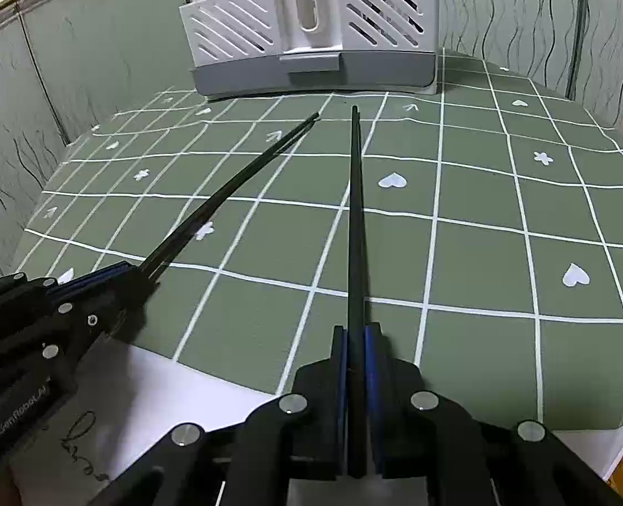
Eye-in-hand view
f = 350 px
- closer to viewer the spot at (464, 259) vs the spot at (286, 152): spot at (464, 259)
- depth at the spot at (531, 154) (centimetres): 18.8
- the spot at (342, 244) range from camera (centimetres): 16.1
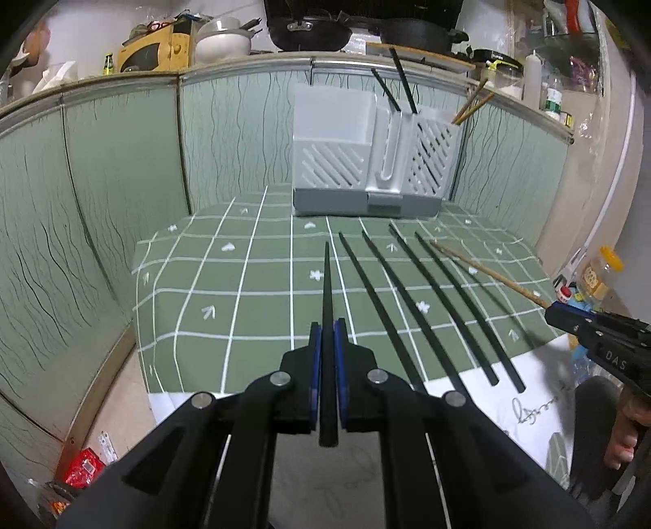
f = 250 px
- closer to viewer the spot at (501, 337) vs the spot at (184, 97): spot at (501, 337)
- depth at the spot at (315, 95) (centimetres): 26.8
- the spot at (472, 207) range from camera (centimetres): 67.1
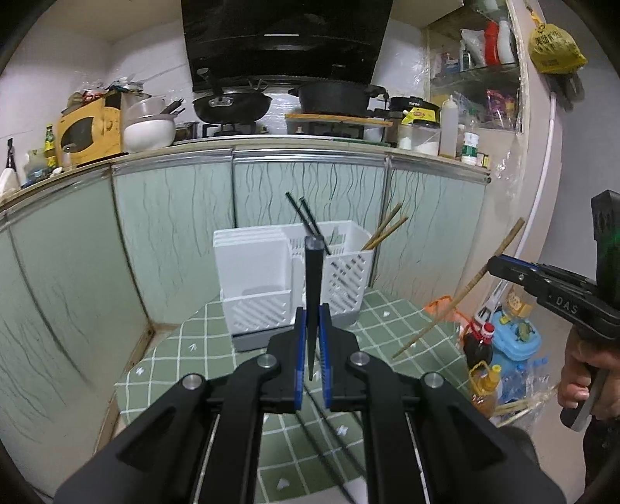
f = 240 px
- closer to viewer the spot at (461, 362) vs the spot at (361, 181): spot at (461, 362)
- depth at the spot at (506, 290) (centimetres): 69.8
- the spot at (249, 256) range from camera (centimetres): 32.5
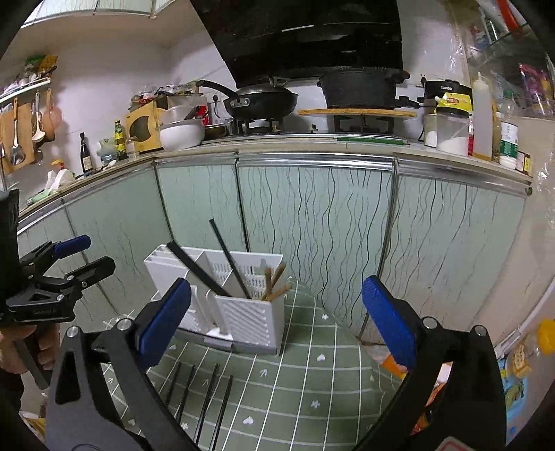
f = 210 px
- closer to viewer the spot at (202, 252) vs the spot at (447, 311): spot at (202, 252)
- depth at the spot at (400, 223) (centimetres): 46.0
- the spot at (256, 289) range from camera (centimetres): 36.1
